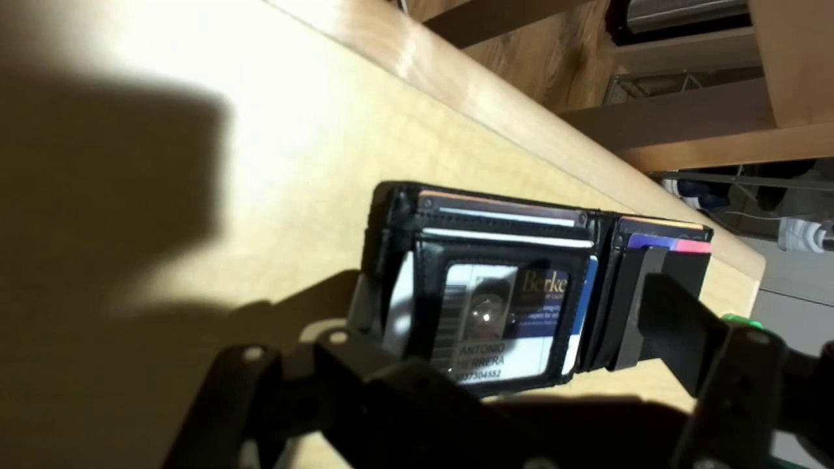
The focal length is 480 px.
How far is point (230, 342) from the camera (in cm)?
14.4
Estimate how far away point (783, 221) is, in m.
1.38
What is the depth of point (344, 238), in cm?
15.9
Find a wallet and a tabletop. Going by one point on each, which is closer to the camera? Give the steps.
Wallet: pixel (534, 256), depth ~ 17.8 cm
Tabletop: pixel (313, 150), depth ~ 14.7 cm
Compare the depths: 14.7 < 17.8
Answer: tabletop
